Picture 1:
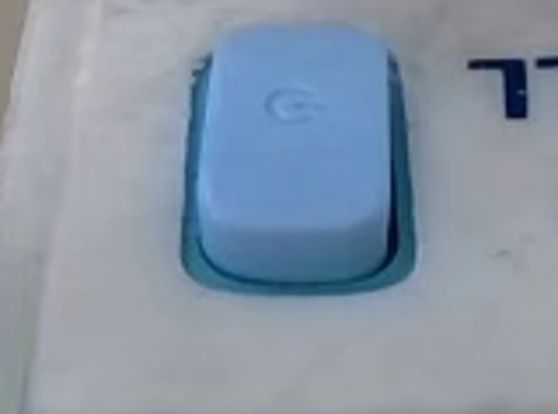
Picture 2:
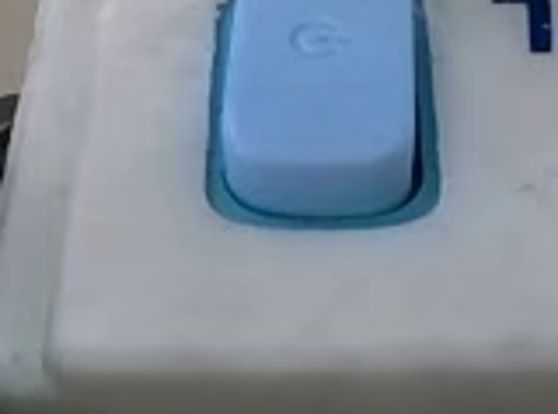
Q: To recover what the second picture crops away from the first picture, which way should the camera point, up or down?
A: Up.
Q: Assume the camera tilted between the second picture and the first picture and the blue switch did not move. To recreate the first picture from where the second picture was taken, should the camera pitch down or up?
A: Up.
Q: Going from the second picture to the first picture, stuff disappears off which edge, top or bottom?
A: Bottom.
